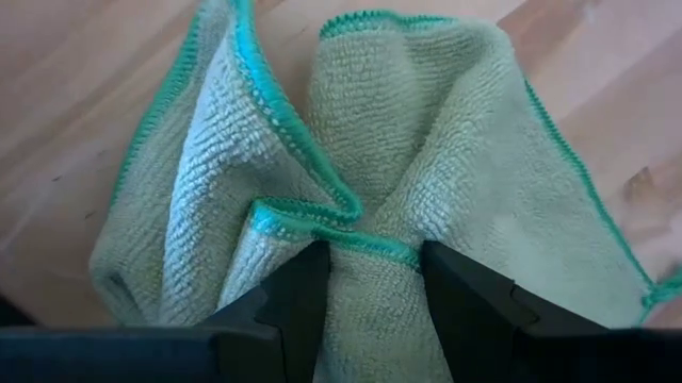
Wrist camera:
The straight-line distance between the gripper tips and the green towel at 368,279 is 0.4in.
